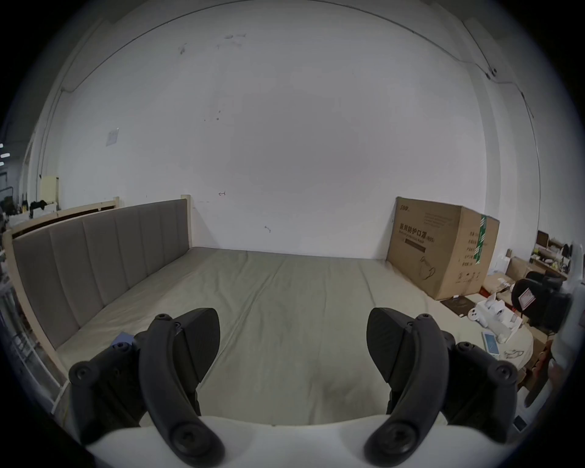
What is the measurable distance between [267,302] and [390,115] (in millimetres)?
1481

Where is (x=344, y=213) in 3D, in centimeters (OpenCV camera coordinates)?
(36.0, -15.0, 116.2)

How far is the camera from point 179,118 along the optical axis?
939 mm

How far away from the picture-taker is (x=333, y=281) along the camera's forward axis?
0.85 meters

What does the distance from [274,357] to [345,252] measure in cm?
96.8

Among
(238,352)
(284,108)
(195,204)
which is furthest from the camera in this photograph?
(195,204)

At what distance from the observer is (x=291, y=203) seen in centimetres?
113.7

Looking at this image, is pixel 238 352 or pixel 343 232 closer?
pixel 238 352

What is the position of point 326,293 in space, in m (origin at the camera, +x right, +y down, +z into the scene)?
(0.151, 0.262, 0.731)

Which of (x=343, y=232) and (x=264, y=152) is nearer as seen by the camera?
(x=264, y=152)

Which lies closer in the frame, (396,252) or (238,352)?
(238,352)

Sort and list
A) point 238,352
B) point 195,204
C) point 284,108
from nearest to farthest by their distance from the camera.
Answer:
point 238,352 < point 284,108 < point 195,204

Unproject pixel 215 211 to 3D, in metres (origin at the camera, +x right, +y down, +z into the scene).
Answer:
(-0.541, -0.163, 1.133)

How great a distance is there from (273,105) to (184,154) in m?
0.72

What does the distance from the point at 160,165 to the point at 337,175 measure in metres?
1.34

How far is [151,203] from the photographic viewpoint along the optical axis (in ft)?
2.30

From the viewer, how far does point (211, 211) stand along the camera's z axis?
1.13 metres

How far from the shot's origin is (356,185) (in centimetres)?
111.6

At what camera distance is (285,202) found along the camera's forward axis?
113.6 centimetres

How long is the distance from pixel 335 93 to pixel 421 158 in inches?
33.24

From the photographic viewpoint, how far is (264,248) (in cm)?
120.7

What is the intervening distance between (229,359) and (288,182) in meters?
1.01

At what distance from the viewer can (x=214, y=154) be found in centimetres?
103.5
